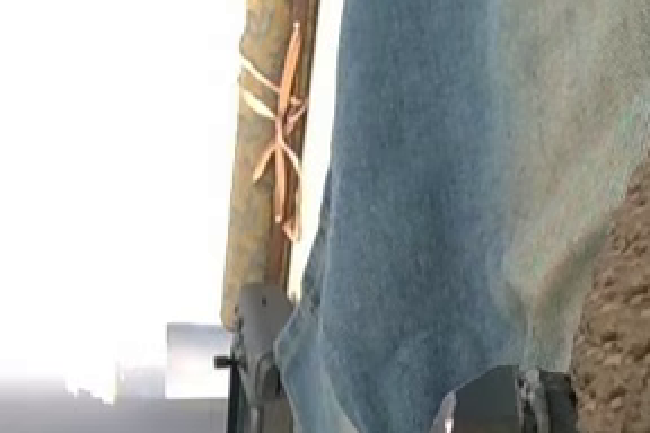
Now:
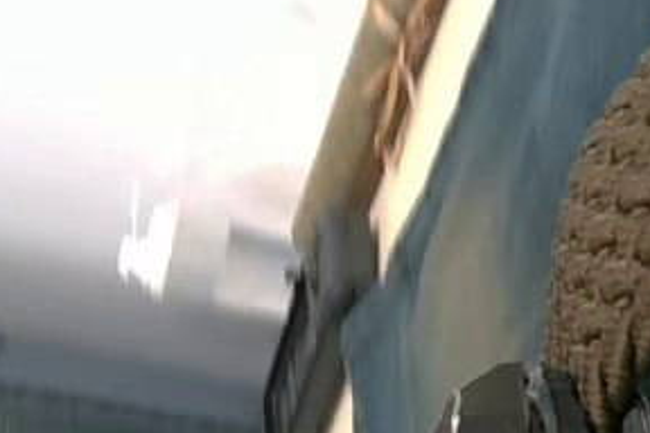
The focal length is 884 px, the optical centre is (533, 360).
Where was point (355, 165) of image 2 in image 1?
[264, 245]
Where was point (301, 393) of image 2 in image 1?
out of view
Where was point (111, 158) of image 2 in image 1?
[40, 284]
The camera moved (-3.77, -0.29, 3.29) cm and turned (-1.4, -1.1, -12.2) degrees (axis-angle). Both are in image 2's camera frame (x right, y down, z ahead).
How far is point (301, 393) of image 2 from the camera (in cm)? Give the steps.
In image 1: out of view, so can't triangulate
Depth by eye: about 60.6 cm
